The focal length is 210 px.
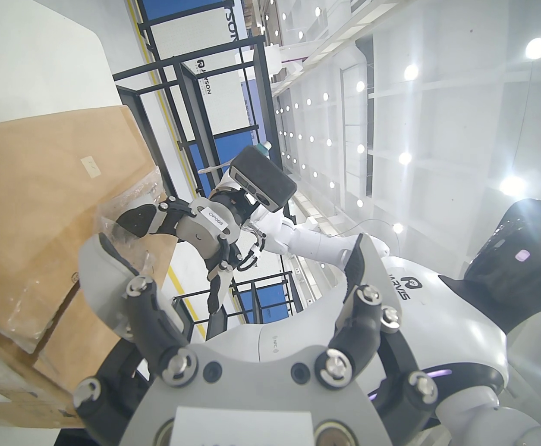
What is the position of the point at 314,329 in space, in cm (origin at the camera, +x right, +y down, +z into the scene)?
(9.4, 22.7, 43.7)

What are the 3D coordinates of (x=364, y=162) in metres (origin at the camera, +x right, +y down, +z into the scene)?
(2.348, -1.522, 5.280)

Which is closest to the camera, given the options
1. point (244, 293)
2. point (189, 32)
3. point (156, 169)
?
point (156, 169)

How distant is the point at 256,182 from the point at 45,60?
1.578 ft

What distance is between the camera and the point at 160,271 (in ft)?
0.974

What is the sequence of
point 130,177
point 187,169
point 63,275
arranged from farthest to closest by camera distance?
1. point 187,169
2. point 130,177
3. point 63,275

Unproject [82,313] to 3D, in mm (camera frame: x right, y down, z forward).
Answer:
(-148, 71, 145)

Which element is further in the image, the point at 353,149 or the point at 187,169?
the point at 353,149

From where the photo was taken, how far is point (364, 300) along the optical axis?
0.081 metres

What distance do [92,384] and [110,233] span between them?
0.180 metres

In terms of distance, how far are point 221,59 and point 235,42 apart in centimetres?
219.6

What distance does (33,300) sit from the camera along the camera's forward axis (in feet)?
0.363

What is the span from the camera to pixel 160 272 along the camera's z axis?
0.971 feet

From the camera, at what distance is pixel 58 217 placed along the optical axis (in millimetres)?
144

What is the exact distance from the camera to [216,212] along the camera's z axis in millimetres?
260

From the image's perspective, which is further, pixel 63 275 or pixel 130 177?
pixel 130 177

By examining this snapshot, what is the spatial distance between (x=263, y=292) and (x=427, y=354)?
3.306m

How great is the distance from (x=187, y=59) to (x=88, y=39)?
38.6cm

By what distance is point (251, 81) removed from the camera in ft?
8.481

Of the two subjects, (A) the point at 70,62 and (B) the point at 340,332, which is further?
(A) the point at 70,62

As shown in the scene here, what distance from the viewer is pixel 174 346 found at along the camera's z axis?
6.0 cm

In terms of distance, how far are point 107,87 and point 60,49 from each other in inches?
6.11

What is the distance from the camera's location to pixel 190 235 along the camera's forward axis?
242mm
